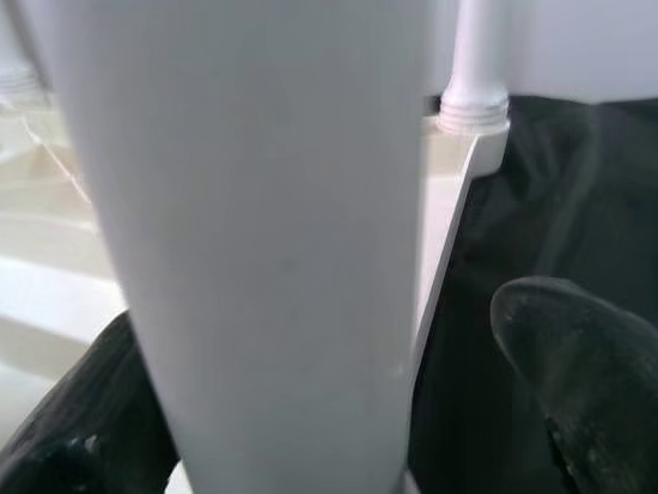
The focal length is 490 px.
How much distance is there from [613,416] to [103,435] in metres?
0.07

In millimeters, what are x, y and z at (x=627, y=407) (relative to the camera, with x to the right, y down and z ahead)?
(39, 21, 63)

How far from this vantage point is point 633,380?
0.06 meters

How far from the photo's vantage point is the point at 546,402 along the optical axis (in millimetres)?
82

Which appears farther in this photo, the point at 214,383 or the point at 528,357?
the point at 528,357

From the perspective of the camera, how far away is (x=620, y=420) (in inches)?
2.50

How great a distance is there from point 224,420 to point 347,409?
0.02 metres

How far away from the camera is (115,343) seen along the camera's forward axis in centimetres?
6.5

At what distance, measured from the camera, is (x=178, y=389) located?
2.43 inches

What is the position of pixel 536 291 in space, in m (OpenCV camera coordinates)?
(0.035, 0.008, 0.083)

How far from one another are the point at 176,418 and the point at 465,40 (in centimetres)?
34.6

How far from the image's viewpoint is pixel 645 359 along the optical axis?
6.4 cm

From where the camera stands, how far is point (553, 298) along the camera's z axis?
80 millimetres

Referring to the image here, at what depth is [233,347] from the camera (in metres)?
0.06

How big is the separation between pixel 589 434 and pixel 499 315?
28mm

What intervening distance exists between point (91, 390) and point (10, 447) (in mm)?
11

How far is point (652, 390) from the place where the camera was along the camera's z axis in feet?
0.20

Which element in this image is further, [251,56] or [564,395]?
[564,395]

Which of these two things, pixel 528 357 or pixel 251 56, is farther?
pixel 528 357

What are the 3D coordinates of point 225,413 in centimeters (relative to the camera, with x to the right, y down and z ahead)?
(-1.3, 2.1, 6.0)

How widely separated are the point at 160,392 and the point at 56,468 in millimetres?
15
